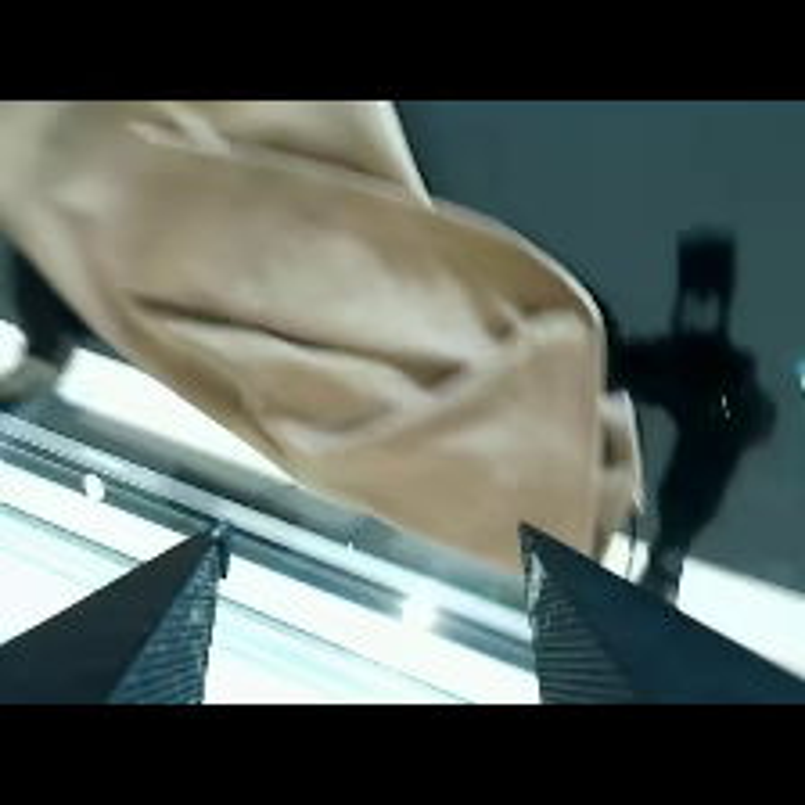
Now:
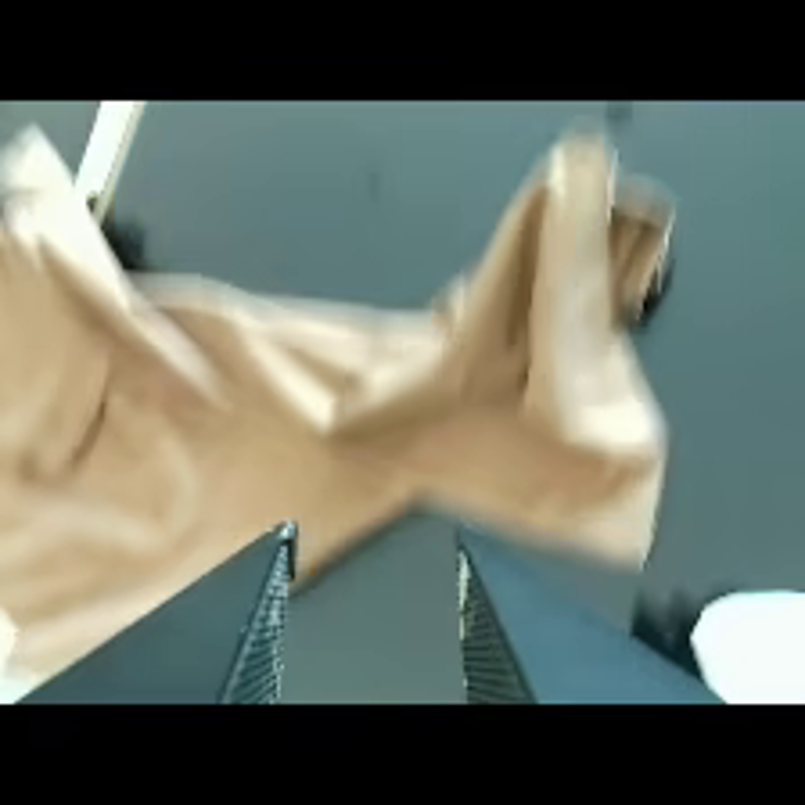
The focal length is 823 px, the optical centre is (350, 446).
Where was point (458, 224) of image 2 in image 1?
out of view
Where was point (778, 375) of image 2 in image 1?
out of view
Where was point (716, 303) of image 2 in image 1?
out of view
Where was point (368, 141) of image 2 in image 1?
out of view
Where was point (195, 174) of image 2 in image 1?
out of view
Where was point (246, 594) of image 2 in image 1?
on the gripper
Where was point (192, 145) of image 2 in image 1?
out of view
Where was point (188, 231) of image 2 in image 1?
out of view
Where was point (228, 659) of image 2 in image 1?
on the gripper
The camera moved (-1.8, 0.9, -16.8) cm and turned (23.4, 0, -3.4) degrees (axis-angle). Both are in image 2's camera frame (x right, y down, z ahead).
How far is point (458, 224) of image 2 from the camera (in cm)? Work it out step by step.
Same point in image 1: out of view, so can't triangulate
Depth by eye ≈ 58.1 cm
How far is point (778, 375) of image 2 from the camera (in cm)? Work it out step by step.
Same point in image 1: out of view, so can't triangulate
Depth by eye ≈ 48.6 cm
